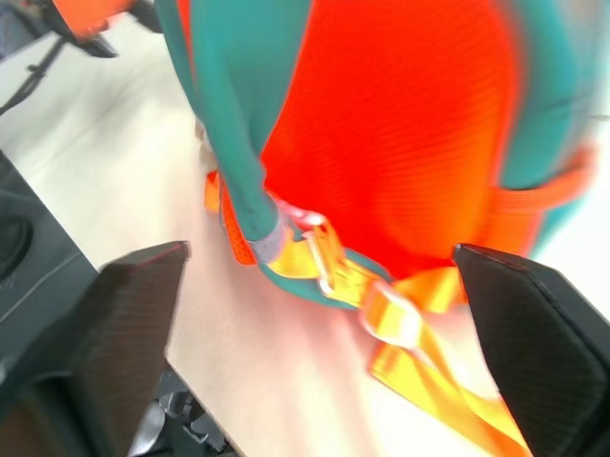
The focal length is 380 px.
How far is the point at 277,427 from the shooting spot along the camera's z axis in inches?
7.97

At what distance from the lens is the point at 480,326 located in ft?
0.300

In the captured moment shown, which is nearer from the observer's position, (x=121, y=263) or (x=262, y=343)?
(x=121, y=263)

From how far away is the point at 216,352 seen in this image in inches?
9.18

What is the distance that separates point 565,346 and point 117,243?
31.4 cm

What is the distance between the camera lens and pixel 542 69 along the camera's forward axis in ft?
0.309

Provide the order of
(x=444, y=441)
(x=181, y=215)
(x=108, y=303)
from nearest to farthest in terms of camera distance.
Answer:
(x=108, y=303) → (x=444, y=441) → (x=181, y=215)

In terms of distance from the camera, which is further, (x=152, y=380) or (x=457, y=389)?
(x=457, y=389)

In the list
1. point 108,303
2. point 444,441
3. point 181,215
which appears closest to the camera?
point 108,303

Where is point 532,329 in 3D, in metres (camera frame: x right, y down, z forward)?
(0.041, 0.018, 0.066)

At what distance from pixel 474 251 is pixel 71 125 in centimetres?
46.7

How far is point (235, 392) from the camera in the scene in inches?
8.57

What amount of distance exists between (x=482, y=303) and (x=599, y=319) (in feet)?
0.082

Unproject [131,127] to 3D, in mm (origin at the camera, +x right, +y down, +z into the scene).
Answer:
(-179, -107, 397)

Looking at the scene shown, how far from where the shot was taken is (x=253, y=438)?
7.98 inches

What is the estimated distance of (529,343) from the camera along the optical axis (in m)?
0.067

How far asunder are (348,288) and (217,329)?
0.105 meters

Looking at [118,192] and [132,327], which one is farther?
[118,192]

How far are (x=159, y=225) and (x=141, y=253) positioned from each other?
0.764 feet

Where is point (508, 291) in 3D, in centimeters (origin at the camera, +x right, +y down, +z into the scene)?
(4.1, 1.3, 7.4)

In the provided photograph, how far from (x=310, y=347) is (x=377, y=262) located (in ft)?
0.239

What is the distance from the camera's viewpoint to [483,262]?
0.287 ft

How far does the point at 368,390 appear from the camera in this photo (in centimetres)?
20.1
